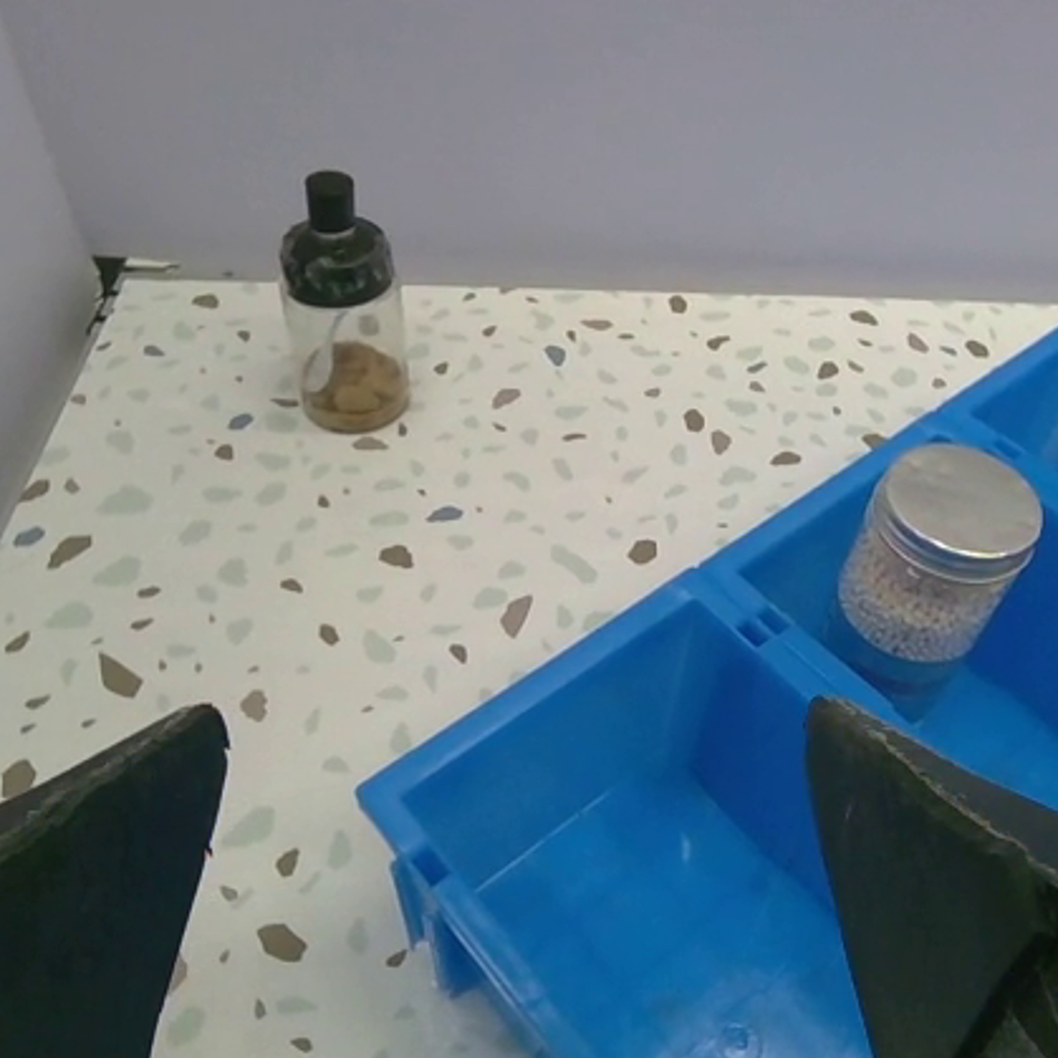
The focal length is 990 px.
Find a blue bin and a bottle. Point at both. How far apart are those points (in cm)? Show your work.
Blue bin: at (609, 864), depth ≈ 41.1 cm
Bottle: at (339, 289), depth ≈ 51.1 cm
Offset across the image ≈ 30.1 cm
Depth offset = 51.1 − 41.1 = 10.0 cm
Total distance = √(offset across the image² + depth offset²) = √(30.1² + 10.0²) = 31.7 cm
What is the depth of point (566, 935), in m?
0.391
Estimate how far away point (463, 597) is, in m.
0.505
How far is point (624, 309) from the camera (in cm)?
67.0
